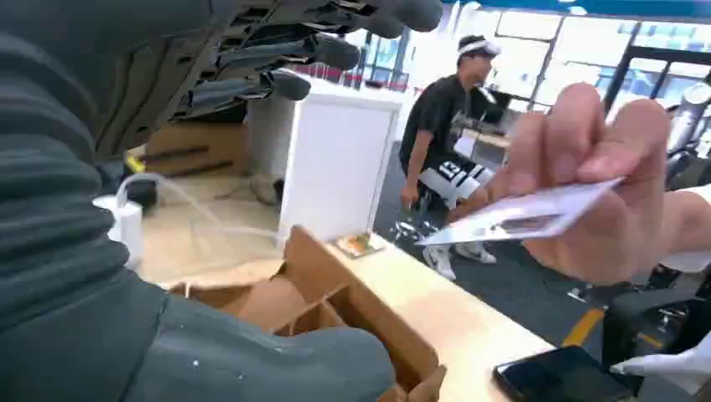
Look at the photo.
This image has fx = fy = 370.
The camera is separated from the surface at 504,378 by 0.352m.
